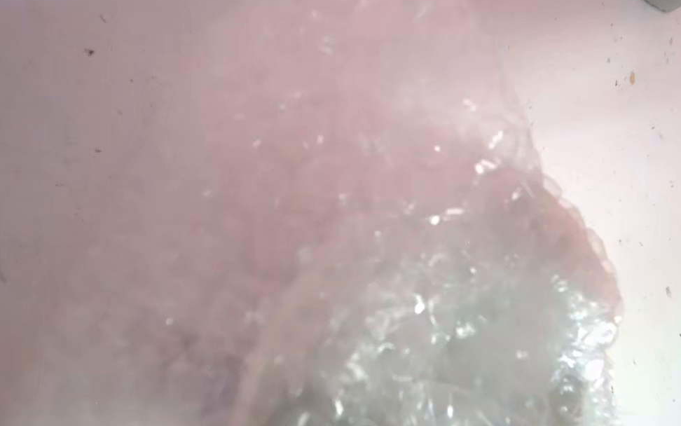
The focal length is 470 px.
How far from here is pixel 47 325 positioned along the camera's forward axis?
0.450 ft

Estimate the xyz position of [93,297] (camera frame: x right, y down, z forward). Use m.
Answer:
(-0.062, 0.021, 0.141)

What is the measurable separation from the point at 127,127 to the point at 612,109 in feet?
0.798

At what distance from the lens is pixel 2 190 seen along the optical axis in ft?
0.443

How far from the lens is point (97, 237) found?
14.2 centimetres

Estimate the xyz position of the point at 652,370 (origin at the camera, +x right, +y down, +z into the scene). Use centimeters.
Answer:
(19.4, 9.3, 25.7)

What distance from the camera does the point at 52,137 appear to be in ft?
0.458

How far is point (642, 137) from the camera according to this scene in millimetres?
265

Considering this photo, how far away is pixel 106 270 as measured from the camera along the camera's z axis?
14.2 centimetres

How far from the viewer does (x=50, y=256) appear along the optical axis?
138 millimetres

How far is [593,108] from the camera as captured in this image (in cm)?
24.4

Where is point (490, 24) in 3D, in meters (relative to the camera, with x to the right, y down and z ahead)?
(0.070, -0.082, 0.211)

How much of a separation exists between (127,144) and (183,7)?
0.042 metres

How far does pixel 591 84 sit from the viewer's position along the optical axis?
0.802 feet
